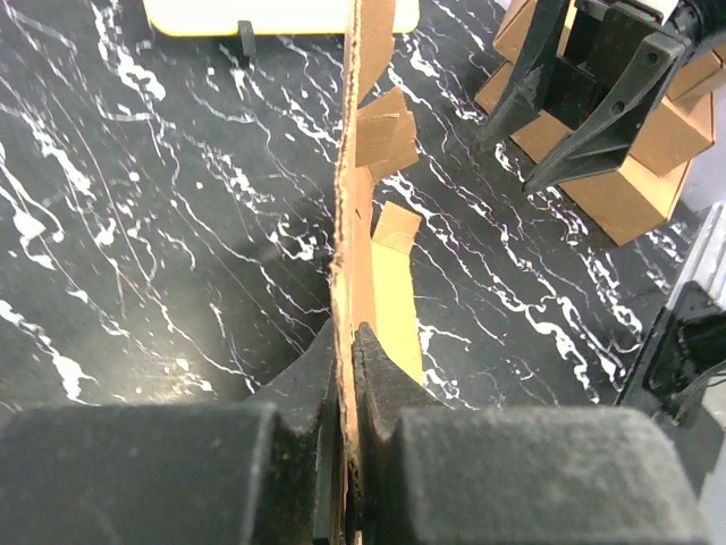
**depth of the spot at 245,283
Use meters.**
About 0.348m.

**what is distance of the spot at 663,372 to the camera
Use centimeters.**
About 48.4cm.

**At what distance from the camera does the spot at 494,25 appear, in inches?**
About 24.8in.

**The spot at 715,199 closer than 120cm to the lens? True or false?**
True.

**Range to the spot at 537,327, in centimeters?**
About 44.7cm.

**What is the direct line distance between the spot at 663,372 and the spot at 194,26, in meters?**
About 0.588m.

